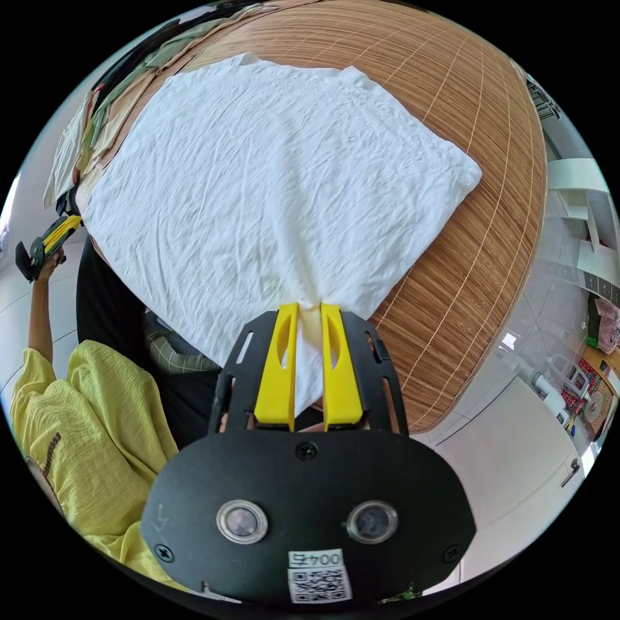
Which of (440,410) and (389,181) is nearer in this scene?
(389,181)

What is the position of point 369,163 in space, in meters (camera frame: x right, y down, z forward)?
(0.068, -0.181, 0.164)

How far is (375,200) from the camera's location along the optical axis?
0.580ft

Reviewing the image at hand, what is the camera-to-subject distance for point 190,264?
0.207 metres

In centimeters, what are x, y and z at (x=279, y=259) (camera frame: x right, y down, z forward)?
(-3.7, -6.3, 19.8)

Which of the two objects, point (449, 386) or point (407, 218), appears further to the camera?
point (449, 386)

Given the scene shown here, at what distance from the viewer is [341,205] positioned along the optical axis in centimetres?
18.3

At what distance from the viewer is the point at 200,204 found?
0.192m

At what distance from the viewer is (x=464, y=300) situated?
0.678 ft

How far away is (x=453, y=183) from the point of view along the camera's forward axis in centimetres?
14.4

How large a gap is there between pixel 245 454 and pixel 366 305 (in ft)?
0.602

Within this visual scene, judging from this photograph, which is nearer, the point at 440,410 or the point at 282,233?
the point at 282,233

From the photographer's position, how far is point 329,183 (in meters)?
0.176

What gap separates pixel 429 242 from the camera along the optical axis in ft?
0.583

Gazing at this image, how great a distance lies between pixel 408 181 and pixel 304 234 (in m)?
0.144

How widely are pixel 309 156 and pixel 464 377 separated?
395 millimetres

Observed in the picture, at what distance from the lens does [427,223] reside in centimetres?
17.1

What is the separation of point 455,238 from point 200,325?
0.368 meters

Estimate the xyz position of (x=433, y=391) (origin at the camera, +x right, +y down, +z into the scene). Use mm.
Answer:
(191, 120, 234)

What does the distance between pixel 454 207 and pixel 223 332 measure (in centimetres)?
33.5
